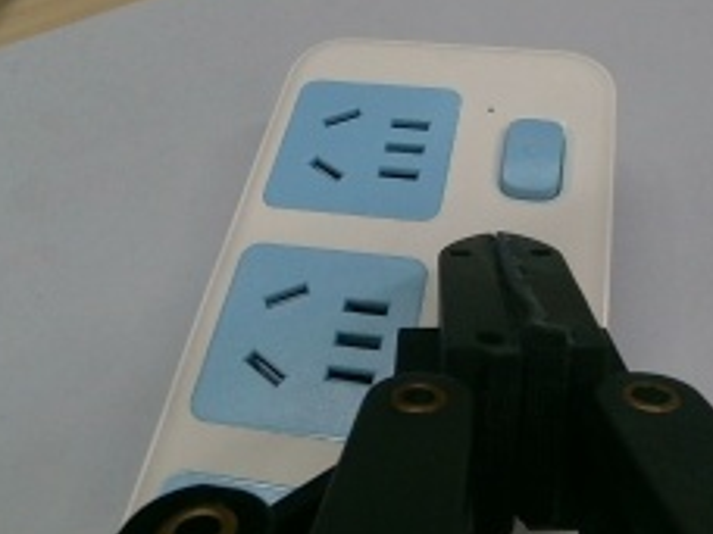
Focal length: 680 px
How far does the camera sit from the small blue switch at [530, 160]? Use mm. Roughly 127 millimetres.
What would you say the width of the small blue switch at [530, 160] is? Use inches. Maybe 0.5 inches.
